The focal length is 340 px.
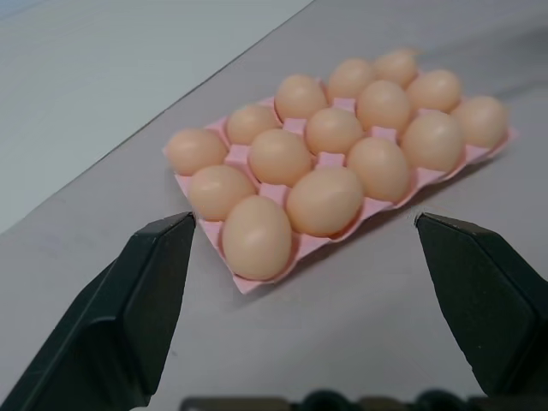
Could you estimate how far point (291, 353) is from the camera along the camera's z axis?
0.182 meters

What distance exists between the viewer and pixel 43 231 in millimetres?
240

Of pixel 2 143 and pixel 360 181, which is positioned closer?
pixel 360 181

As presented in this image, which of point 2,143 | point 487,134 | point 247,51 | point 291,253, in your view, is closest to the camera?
point 291,253

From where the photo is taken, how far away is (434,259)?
0.093 meters

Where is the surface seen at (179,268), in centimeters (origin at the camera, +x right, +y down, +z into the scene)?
(-2.5, 1.6, 8.8)

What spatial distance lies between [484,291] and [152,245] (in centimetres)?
7.2

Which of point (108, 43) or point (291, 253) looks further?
point (108, 43)

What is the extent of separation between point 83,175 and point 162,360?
0.244 m

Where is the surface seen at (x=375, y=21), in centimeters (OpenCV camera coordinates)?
(12.4, -22.8, 41.0)

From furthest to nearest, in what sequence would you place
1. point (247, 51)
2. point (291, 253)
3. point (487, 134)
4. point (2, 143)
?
point (247, 51) → point (2, 143) → point (487, 134) → point (291, 253)

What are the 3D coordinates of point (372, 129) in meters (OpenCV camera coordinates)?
(0.070, -0.055, 0.239)

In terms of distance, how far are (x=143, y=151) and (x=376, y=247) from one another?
20.2cm

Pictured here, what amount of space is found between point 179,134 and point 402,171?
15.1 centimetres

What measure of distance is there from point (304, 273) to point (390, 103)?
0.136 meters

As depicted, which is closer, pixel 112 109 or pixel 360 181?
pixel 360 181

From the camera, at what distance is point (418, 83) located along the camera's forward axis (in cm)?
26.3

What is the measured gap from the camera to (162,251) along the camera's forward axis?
0.247 ft

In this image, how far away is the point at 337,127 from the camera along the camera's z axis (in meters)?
0.228

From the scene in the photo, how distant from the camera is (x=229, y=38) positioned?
0.398 m

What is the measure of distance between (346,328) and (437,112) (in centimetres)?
15.6

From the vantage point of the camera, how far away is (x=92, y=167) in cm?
27.7

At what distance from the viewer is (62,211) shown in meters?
0.251
